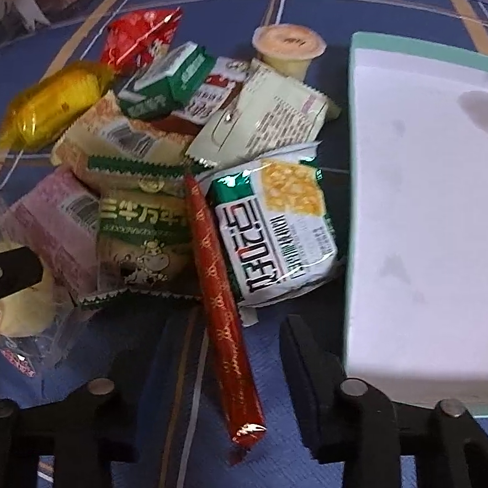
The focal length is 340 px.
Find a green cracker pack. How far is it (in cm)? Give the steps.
Position in the image: (278, 237)
Edges: (255, 160), (294, 294)
Size in pixels = √((294 − 255)² + (294 − 160)²) = 140 px
Physical size ≈ 6.4 cm
Depth = focal length × physical size / size in pixels = 340 × 6.4 / 140 = 15.5 cm
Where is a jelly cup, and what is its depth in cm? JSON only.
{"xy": [289, 49], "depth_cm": 19.0}
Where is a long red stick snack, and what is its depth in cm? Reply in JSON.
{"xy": [223, 314], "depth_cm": 11.3}
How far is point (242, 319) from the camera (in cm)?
14.9
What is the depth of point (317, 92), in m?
0.198
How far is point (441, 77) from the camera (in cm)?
19.5
